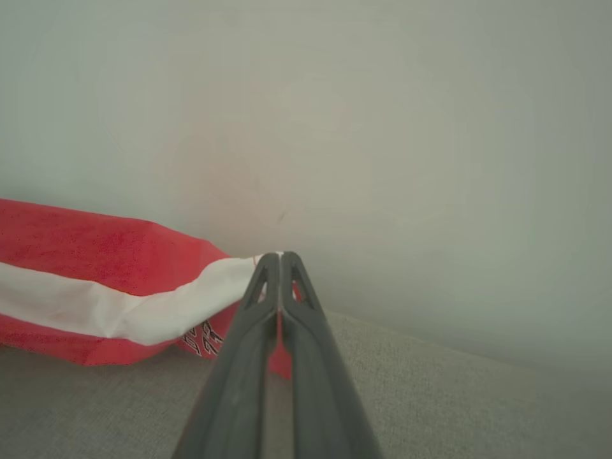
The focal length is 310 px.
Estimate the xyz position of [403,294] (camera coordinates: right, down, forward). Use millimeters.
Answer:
(118, 79, 379)

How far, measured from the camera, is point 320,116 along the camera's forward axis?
31.0cm

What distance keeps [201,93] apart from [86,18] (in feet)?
0.502

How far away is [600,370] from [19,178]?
2.891ft

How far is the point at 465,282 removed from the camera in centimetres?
34.6

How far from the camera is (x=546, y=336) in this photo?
34.7 centimetres

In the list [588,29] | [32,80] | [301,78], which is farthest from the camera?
[32,80]

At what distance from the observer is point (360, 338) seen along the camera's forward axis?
0.252m

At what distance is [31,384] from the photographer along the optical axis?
18.1cm

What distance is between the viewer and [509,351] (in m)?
0.370

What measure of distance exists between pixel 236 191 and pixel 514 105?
28.4cm

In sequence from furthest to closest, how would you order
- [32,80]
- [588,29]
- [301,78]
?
[32,80], [301,78], [588,29]

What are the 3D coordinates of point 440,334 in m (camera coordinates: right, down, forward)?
(0.168, 0.132, 0.390)

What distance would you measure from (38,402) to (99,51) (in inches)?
14.19

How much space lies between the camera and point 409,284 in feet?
1.213

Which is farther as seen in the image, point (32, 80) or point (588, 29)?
point (32, 80)

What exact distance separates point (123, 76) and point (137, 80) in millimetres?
18

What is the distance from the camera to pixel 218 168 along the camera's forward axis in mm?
375

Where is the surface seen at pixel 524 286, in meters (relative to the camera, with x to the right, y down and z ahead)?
(0.227, 0.059, 0.327)

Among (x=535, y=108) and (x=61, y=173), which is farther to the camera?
(x=61, y=173)

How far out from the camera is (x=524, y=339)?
1.168 ft

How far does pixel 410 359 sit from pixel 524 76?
0.234m

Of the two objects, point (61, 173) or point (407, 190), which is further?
point (61, 173)
